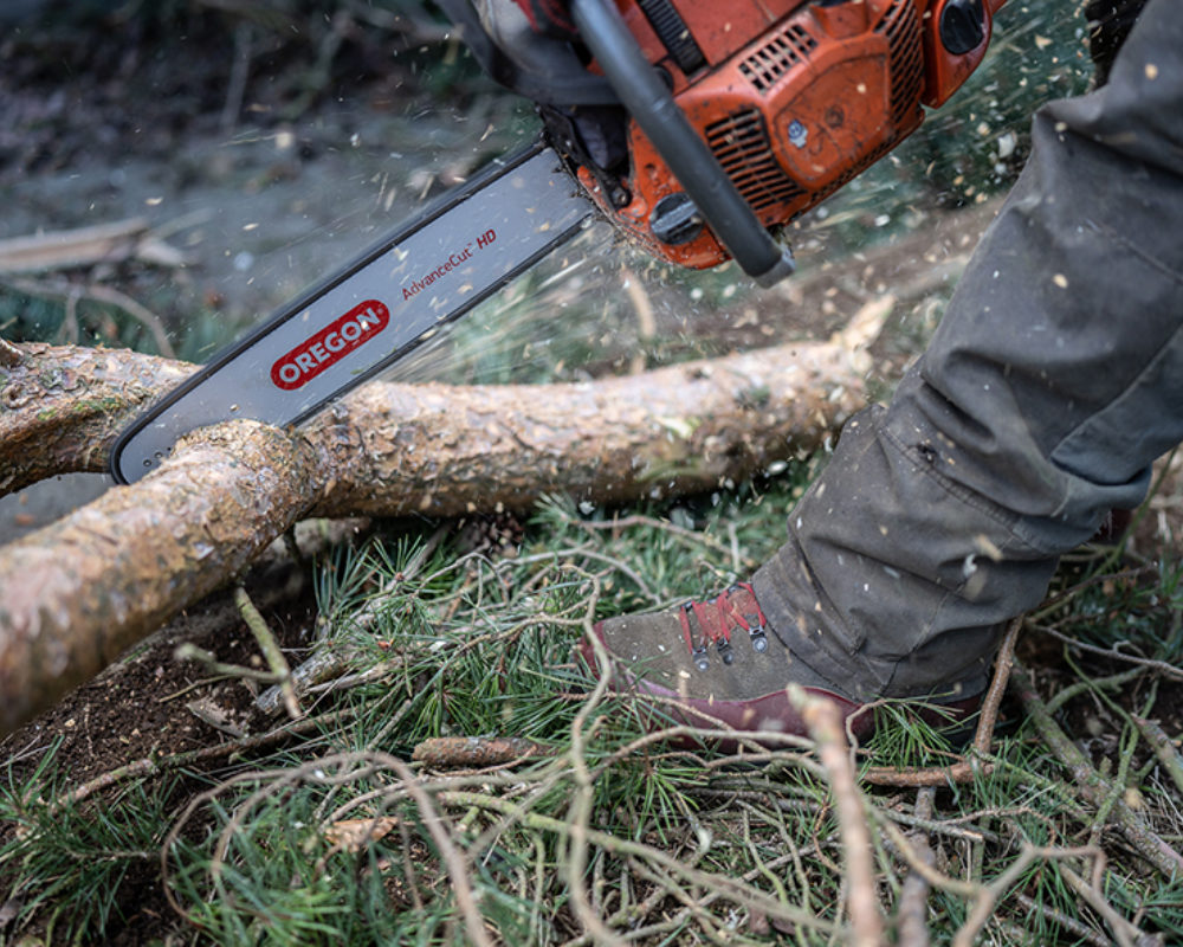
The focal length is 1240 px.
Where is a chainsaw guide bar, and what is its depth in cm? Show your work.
Pixel: (370, 305)
Endpoints: (111, 469), (573, 181)
Size in the image = √((573 - 111)² + (469 - 181)²) = 544 px
True size ≈ 40.2 cm
Depth = focal length × true size / size in the image = 1240 × 40.2 / 544 = 91.6 cm
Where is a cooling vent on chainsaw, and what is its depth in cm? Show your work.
Pixel: (777, 57)
Endpoints: (748, 81), (807, 32)
Size in the image = √((807 - 748)² + (81 - 32)²) = 77 px
True size ≈ 4.9 cm
Depth = focal length × true size / size in the image = 1240 × 4.9 / 77 = 78.9 cm
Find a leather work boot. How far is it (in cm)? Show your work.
Pixel: (725, 668)
Endpoints: (583, 639), (963, 717)
Size in the image = √((963 - 583)² + (717 - 639)²) = 388 px
True size ≈ 27.7 cm
Depth = focal length × true size / size in the image = 1240 × 27.7 / 388 = 88.5 cm
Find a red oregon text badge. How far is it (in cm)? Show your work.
Pixel: (330, 345)
Endpoints: (275, 382), (385, 307)
Size in the image = √((385 - 275)² + (382 - 307)²) = 133 px
True size ≈ 9.9 cm
Depth = focal length × true size / size in the image = 1240 × 9.9 / 133 = 92.3 cm
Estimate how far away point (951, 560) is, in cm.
81.7
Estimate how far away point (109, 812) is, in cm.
78.0
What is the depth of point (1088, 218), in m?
0.755
